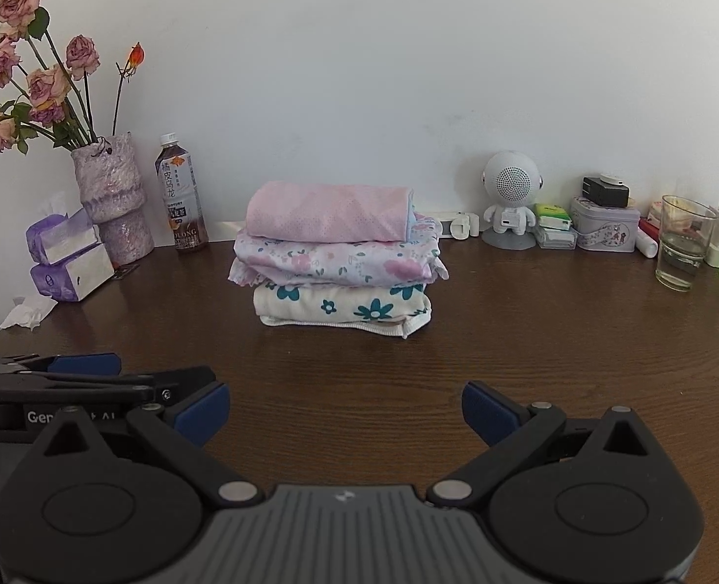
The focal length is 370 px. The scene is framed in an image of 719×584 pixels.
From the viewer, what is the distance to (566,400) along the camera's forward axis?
0.793 feet

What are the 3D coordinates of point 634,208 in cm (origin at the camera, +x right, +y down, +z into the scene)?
(42.1, -12.8, 43.4)

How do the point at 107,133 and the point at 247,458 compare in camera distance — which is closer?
the point at 247,458

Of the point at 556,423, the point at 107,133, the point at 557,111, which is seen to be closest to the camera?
the point at 556,423

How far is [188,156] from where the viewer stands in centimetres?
54.4

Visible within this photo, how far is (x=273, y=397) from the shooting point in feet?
0.924

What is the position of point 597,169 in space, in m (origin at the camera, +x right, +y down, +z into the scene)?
(0.380, -0.194, 0.472)

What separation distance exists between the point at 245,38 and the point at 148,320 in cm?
45.3

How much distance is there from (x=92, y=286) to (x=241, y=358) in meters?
0.380

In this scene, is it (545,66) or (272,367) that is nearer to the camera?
(272,367)

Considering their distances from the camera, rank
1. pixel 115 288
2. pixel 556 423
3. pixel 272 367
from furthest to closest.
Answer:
pixel 115 288
pixel 272 367
pixel 556 423

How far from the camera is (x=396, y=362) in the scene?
1.007 ft

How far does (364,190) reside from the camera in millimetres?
336

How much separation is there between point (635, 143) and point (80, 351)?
85.6 cm

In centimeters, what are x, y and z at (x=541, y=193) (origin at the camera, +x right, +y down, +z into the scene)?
(28.7, -15.4, 51.4)

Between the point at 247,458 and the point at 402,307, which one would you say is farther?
the point at 402,307

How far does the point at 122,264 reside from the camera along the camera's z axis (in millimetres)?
582

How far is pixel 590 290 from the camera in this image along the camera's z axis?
0.370 metres

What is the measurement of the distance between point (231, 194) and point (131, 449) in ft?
1.964

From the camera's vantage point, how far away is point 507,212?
18.98 inches

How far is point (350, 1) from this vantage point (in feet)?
1.366

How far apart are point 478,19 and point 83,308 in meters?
0.737

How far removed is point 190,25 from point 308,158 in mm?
332
